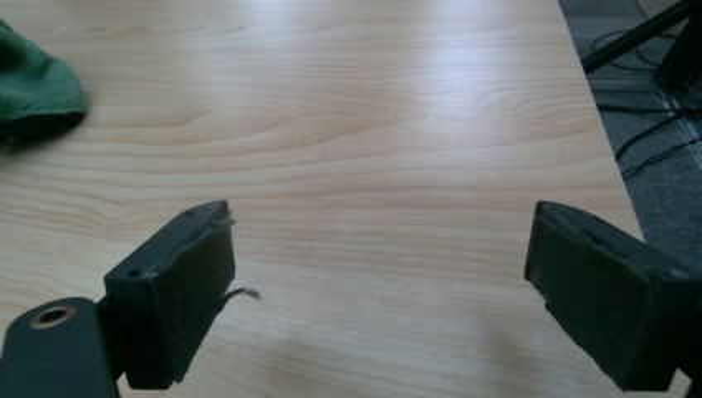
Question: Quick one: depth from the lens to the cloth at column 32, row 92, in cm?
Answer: 19.4cm.

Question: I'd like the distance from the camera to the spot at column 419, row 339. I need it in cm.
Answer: 11.4cm.

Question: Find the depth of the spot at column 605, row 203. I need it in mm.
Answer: 139mm.

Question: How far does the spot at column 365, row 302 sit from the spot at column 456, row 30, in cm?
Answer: 18.8cm.

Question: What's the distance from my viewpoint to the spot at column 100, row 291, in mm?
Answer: 132mm.

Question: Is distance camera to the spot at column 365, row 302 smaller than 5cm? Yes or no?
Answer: No.

